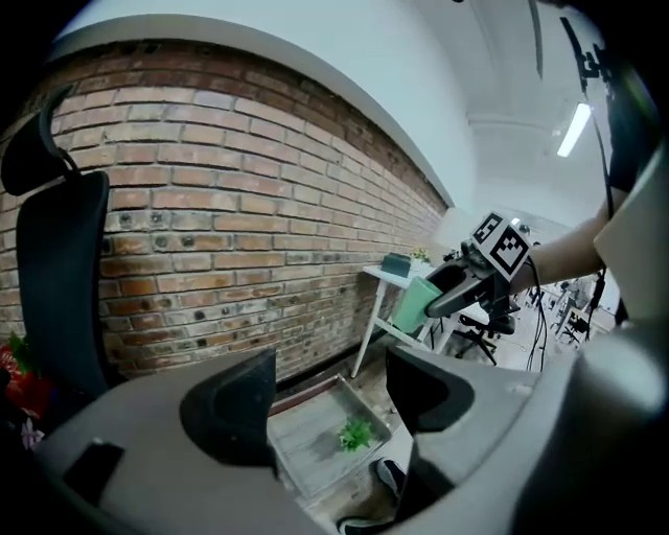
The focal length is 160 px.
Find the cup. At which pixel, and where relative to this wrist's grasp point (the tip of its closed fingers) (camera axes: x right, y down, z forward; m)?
(418,304), offset (0.131, 0.005, 0.129)

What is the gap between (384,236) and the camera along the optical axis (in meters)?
0.94

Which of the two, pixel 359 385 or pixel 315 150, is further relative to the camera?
pixel 359 385

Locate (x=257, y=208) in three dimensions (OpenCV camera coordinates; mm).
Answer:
(-238, -190, 449)

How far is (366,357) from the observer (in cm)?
117.3

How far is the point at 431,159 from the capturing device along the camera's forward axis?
78.2 cm

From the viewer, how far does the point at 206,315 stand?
434mm

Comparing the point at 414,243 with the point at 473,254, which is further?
the point at 414,243

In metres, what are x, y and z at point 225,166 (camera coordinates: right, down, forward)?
(-0.304, -0.288, 0.347)

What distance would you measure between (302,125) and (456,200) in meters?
1.79

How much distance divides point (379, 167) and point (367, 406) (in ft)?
3.46

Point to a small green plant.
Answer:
(355, 433)

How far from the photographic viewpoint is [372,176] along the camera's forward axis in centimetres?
71.8

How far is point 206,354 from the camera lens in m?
0.46

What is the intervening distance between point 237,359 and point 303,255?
0.57 metres

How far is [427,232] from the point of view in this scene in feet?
4.68

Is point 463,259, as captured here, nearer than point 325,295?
Yes

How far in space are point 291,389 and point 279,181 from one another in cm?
107.8

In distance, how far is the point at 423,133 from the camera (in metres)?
0.65
